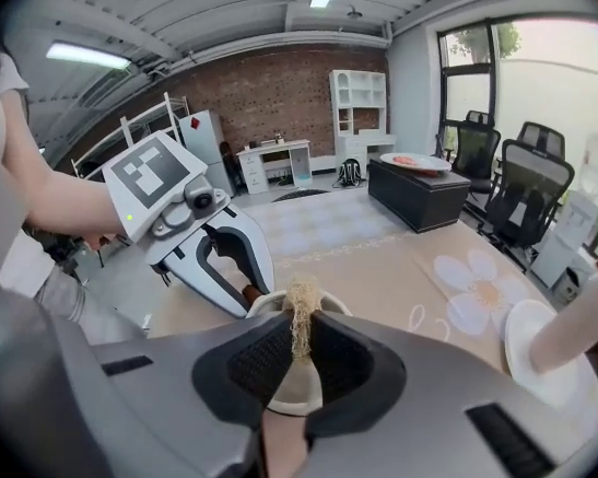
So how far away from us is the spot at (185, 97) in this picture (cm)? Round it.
about 196 cm
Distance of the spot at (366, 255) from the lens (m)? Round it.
about 0.25 m
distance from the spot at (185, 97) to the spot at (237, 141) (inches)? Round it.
about 50 in
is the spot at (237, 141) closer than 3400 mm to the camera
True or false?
true
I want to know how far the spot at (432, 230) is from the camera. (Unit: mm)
about 270 mm
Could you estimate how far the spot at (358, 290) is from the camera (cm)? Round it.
about 21 cm
